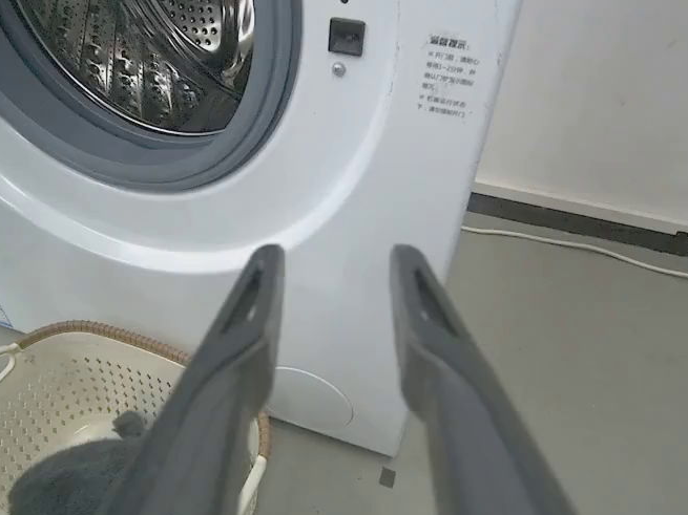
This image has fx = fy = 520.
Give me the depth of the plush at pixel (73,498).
438 mm.
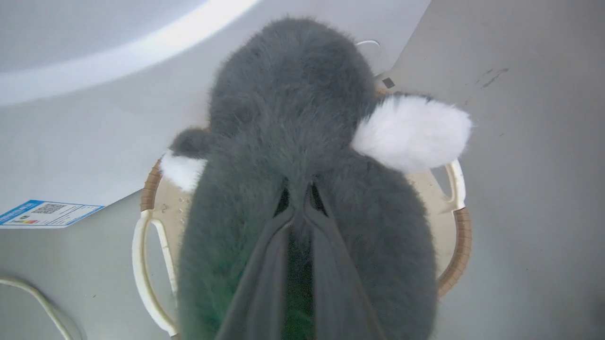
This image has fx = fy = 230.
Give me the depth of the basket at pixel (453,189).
228 mm.
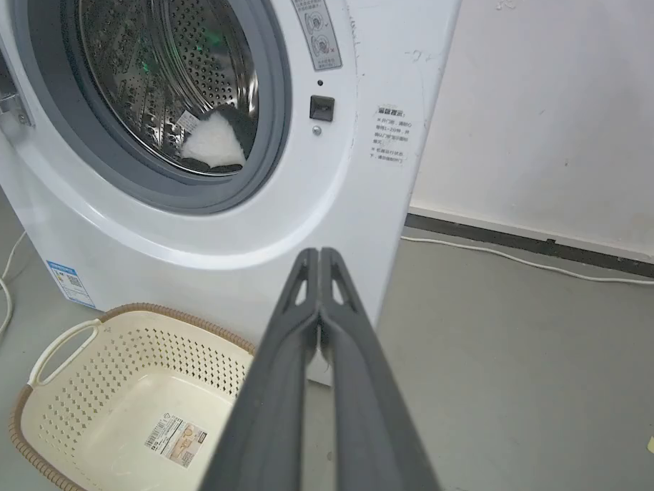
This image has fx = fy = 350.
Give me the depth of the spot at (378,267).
396 mm.
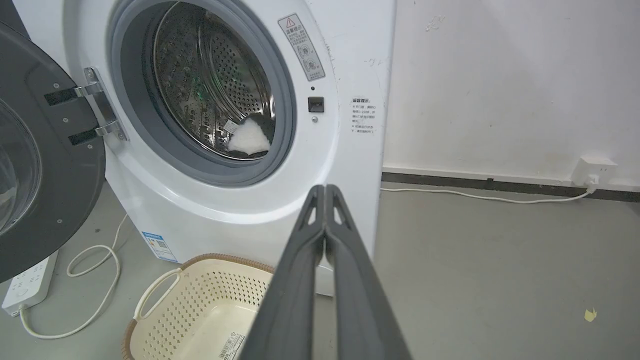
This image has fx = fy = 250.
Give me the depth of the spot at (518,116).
738 mm.
